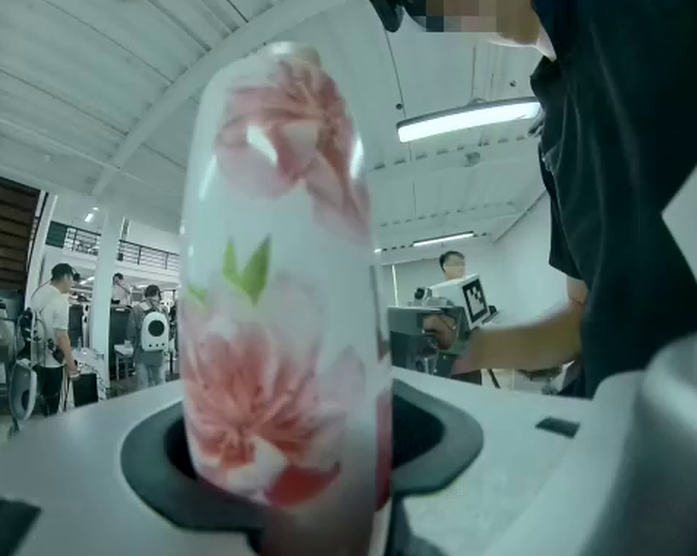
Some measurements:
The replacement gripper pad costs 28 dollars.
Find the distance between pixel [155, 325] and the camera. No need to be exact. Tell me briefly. Roughly 6 feet.
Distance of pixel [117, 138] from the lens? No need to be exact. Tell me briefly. 4 feet or so.
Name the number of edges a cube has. A cube has 12 edges.
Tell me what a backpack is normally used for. Carrying belongings on the back
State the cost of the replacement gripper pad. The replacement gripper pad costs 28 dollars.
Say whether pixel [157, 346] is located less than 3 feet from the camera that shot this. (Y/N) N
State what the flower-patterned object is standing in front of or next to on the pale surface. It is standing next to a dark-rimmed opening in the pale surface.
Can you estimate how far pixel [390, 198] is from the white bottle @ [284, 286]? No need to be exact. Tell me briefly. Somewhere around 12 feet.
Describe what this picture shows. A white bottle with a pink floral design stands close to the camera in a large bright room, with several people and equipment in the background.
